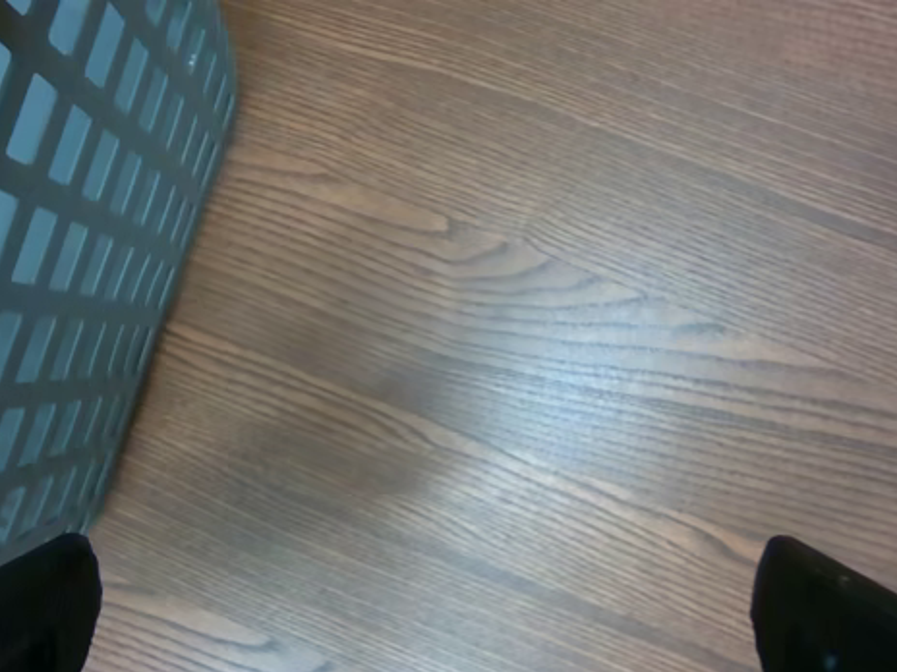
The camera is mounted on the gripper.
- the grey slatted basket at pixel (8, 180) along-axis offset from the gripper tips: 4.6 inches.
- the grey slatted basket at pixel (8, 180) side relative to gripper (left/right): Left.
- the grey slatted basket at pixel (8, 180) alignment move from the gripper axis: Left: 4.8 inches / up: 1.4 inches.
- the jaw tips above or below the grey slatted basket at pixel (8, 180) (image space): Below.
